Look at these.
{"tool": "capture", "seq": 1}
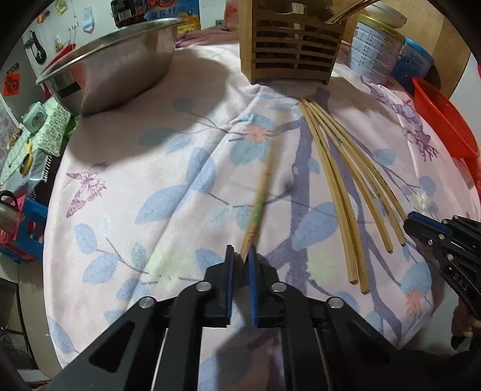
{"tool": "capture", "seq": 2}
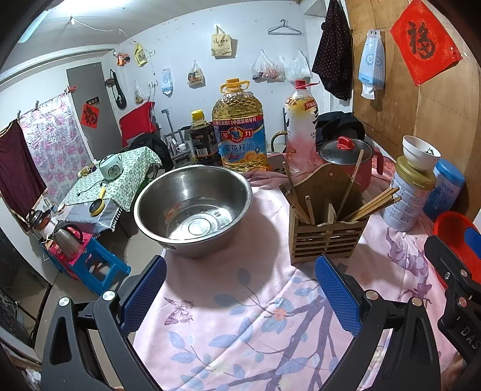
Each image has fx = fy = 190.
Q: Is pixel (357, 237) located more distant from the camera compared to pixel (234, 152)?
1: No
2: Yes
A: 1
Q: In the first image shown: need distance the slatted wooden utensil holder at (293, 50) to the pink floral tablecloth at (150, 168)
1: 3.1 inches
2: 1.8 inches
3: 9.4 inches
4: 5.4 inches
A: 3
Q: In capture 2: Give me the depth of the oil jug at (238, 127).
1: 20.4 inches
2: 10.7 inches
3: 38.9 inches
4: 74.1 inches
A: 1
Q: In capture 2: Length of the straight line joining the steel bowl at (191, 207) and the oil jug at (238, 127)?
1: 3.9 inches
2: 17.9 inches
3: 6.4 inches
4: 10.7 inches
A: 4
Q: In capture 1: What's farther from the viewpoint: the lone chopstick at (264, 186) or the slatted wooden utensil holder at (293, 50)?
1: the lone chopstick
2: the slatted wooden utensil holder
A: 2
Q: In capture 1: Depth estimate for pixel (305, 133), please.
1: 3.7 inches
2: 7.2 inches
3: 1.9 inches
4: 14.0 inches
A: 2
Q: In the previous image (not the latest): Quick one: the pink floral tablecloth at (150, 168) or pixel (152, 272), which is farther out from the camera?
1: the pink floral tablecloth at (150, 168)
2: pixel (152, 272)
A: 1
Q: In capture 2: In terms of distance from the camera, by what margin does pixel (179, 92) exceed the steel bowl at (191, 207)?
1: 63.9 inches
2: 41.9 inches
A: 1
